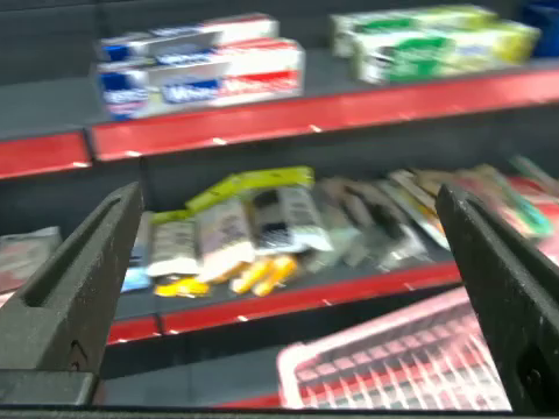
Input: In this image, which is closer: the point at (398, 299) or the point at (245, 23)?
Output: The point at (245, 23).
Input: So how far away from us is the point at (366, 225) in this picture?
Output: 84.1 centimetres.
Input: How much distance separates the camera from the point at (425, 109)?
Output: 54.4 centimetres.
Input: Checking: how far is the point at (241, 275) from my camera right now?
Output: 78.0 centimetres.
